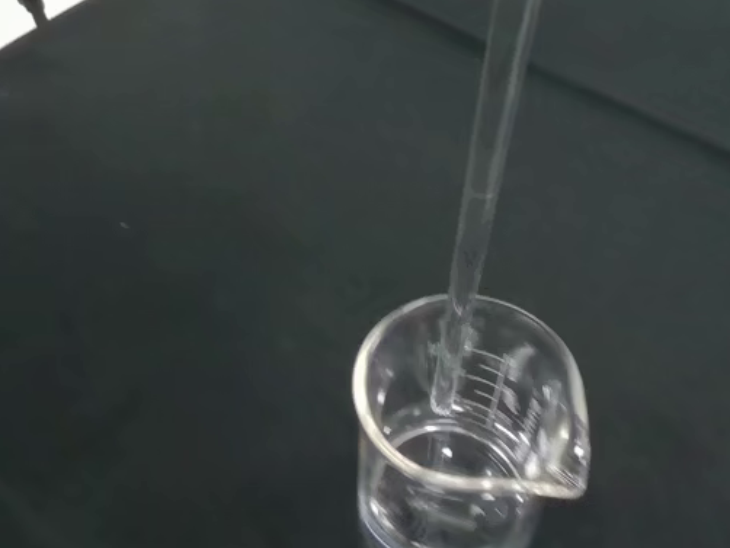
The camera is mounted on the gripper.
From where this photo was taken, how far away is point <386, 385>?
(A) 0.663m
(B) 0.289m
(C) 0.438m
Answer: B
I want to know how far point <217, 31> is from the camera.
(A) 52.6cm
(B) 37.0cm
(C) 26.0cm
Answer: A
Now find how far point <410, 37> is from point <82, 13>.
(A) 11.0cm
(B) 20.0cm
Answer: B
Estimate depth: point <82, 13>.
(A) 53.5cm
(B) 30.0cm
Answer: A
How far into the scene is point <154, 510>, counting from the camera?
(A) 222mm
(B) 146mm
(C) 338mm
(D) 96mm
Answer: C
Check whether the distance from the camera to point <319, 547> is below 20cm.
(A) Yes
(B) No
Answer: B
